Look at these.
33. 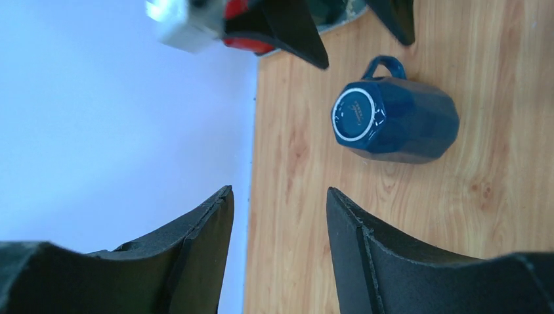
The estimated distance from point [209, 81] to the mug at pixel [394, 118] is 43.5 cm.
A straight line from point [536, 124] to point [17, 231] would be 65.6 cm long.
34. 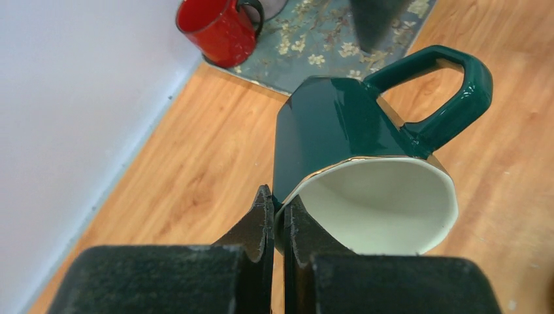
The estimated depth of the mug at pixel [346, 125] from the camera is 12.2 cm.
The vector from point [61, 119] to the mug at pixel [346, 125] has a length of 41.9 cm.
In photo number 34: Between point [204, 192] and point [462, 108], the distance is 33.2 cm.
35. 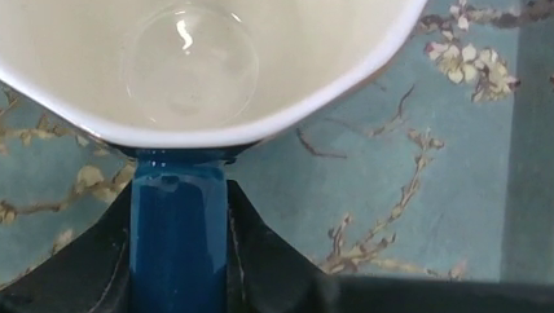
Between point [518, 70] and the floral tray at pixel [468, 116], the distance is 2.5 cm.
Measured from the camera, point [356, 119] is 20.1 cm away.
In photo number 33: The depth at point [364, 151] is 24.9 cm.
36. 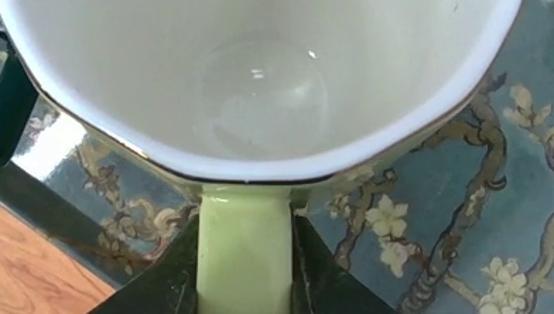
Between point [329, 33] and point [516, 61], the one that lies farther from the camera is point [516, 61].
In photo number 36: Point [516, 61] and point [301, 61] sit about 9.5 cm from each other.
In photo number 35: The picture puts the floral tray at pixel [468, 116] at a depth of 20.7 cm.
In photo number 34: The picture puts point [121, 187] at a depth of 44.3 cm.
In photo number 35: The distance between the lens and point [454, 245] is 20.3 cm.
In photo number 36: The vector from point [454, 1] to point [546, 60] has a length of 13.1 cm.
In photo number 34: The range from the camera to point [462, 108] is 10.8 cm.
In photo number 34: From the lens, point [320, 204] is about 16.4 cm away.
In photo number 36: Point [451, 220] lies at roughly 22.5 cm from the camera.
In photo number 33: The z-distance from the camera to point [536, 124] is 22.7 cm.
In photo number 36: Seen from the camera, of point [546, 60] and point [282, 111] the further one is point [546, 60].
